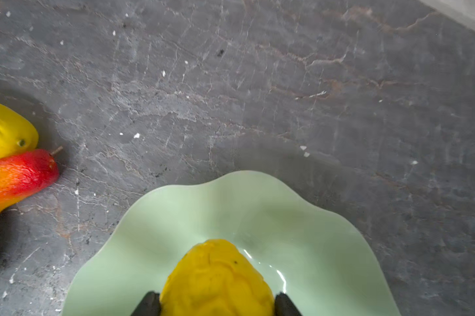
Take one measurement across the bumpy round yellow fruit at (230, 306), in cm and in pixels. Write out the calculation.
Physical size ≈ 4.2 cm
Opposite edges: (161, 306), (273, 306)
Size in pixels = 273 - 161 = 112 px
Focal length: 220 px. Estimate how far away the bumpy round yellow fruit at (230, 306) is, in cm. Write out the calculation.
Depth = focal length × physical size / size in pixels = 220 × 4.2 / 112 = 8.2 cm
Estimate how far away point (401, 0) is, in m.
0.247
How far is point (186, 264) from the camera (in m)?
0.092
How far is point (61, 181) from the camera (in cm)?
21.8
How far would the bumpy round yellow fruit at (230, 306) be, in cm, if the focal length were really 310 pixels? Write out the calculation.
Depth = focal length × physical size / size in pixels = 310 × 4.2 / 112 = 11.6 cm
